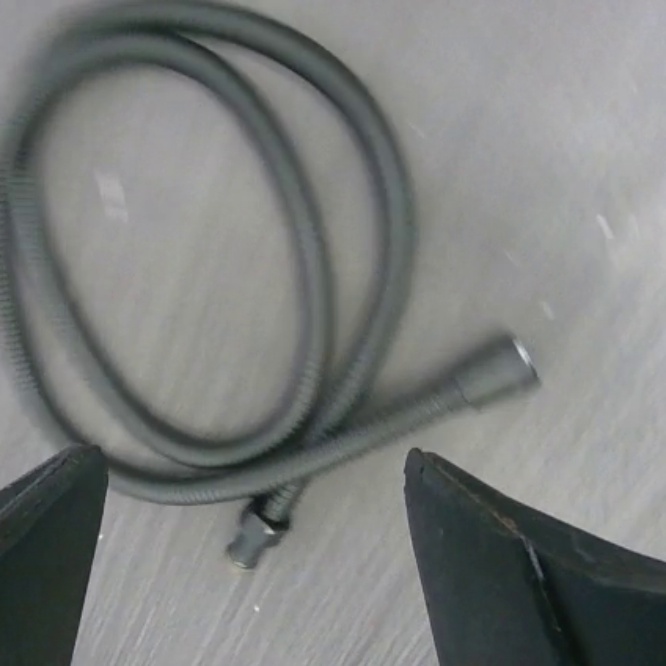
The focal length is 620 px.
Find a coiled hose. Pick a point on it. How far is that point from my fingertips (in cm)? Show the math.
Where the fingertips would meet: at (254, 455), depth ≈ 14.9 cm
Coiled hose: at (264, 464), depth ≈ 27.4 cm
Forward = object depth - fingertip depth = 27.4 - 14.9 = 12.5 cm
Right of the fingertips ≈ 0.2 cm
Down from the fingertips ≈ 1.9 cm
Distance = sqrt(forward^2 + right^2 + down^2) = sqrt(12.5^2 + 0.2^2 + 1.9^2) = 12.6 cm
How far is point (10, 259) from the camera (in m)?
0.324
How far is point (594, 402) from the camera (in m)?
0.232
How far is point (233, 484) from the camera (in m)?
0.280
